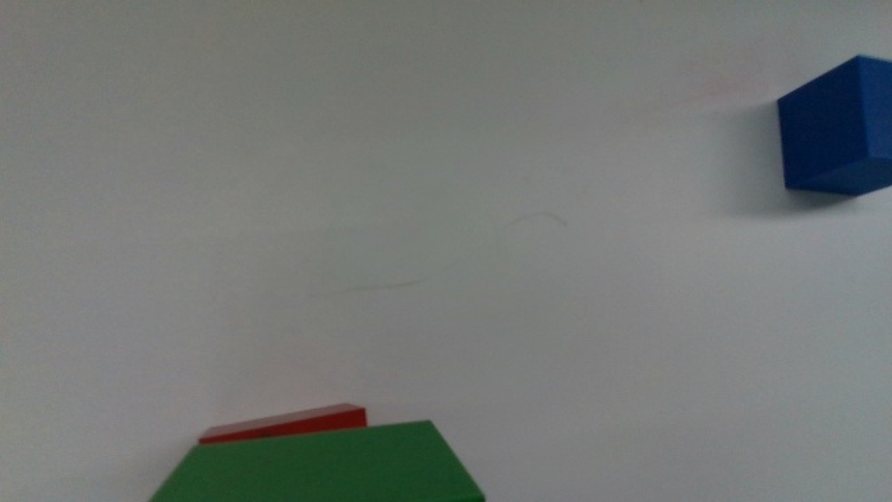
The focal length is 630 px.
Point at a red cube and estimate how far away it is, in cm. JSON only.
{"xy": [286, 421], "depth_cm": 22.1}
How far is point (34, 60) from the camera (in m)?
0.23
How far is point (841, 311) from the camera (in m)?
0.25
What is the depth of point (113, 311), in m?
0.23
